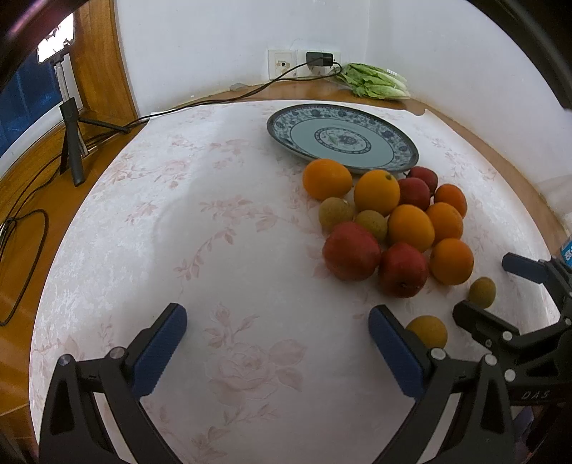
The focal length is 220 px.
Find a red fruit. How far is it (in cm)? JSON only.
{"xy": [352, 253], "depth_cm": 10.8}
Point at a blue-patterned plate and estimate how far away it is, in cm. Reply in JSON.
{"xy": [358, 139], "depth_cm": 22.9}
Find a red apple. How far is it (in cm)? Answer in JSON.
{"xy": [422, 173], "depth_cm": 15.8}
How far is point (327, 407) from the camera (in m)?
0.084
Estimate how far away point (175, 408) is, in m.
0.080
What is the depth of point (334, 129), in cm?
24.4
